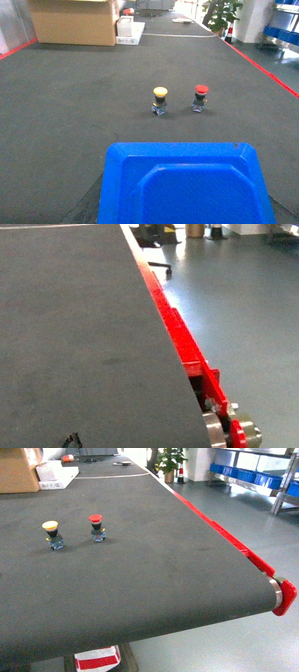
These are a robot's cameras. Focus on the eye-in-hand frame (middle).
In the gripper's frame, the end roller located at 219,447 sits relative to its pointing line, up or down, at 24cm down.
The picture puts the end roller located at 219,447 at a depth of 44cm.
